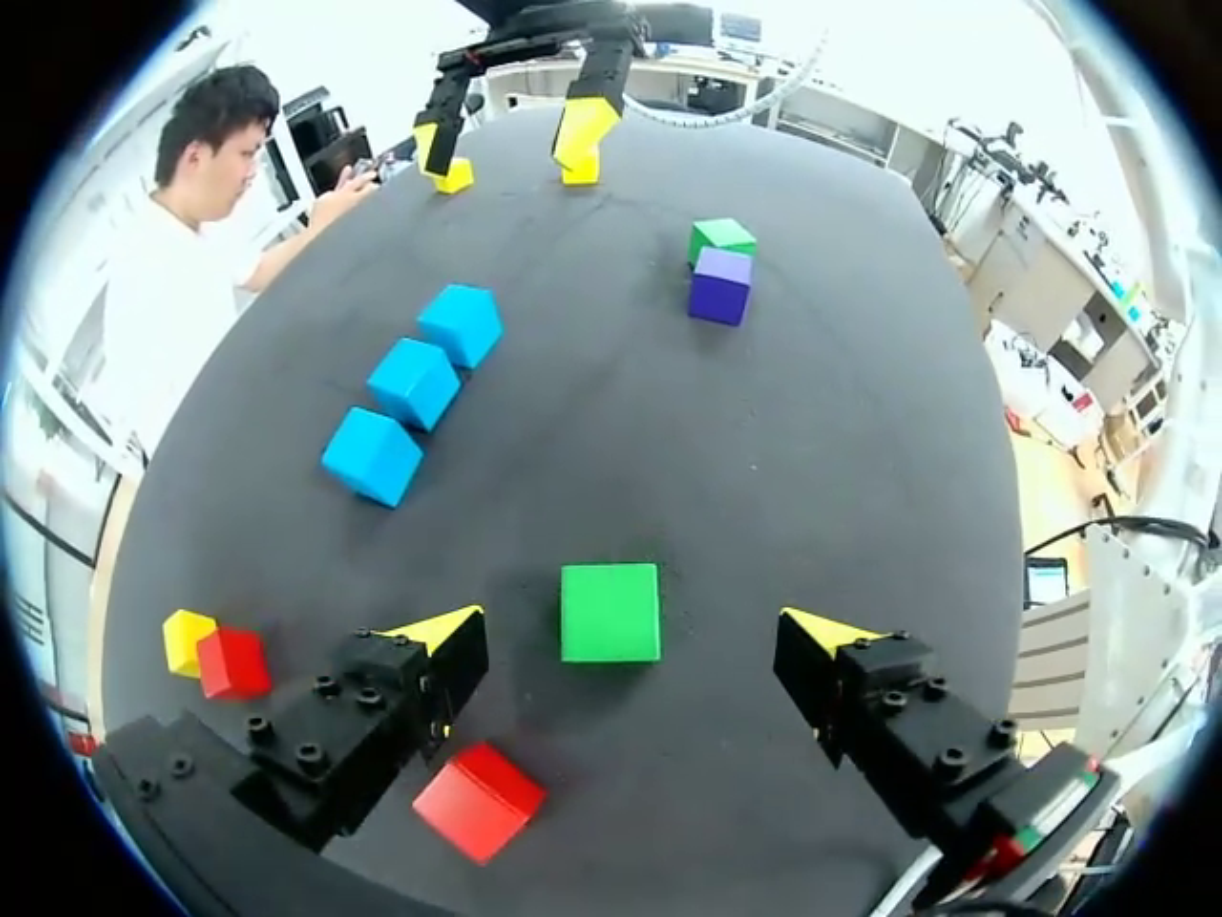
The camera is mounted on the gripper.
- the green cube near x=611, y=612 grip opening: 3.0 cm.
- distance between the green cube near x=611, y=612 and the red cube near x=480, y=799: 7.8 cm.
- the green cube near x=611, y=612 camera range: 11.7 cm.
